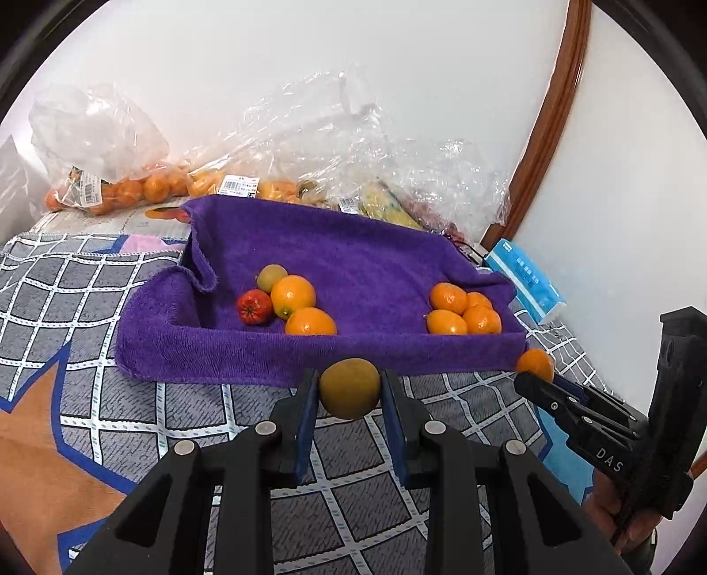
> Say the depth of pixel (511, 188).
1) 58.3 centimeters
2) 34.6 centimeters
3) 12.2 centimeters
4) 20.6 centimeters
1
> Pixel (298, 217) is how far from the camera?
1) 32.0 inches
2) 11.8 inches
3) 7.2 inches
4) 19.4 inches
2
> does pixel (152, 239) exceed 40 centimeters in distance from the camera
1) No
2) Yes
1
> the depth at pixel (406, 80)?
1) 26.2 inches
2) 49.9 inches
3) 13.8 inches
3
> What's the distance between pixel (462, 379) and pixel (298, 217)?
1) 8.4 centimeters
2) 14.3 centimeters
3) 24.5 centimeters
3
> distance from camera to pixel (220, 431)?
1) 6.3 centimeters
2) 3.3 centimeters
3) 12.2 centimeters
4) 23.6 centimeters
3
